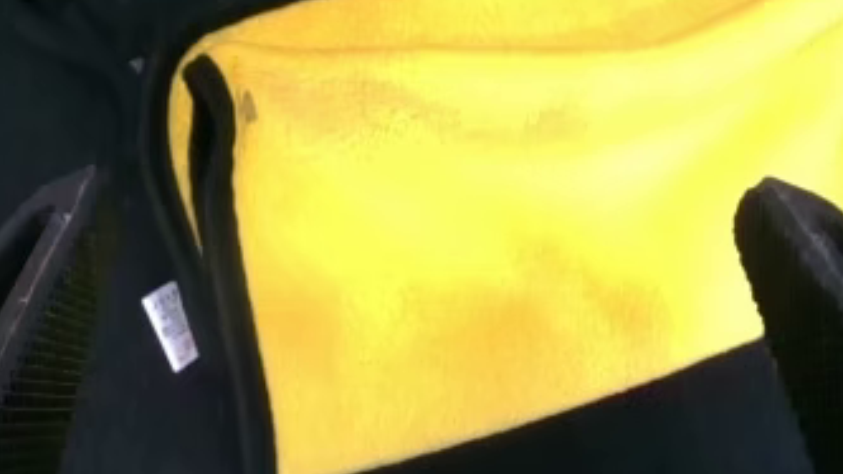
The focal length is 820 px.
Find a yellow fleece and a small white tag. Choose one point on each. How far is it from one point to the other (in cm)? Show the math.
Yellow fleece: at (517, 115), depth ≈ 22.7 cm
Small white tag: at (163, 305), depth ≈ 24.3 cm
Offset across the image ≈ 11.4 cm
Depth offset = 24.3 − 22.7 = 1.6 cm
Straight-line distance = √(offset across the image² + depth offset²) = √(11.4² + 1.6²) = 11.5 cm
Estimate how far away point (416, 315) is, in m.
0.235
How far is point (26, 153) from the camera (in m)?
0.239
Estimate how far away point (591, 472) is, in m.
0.260
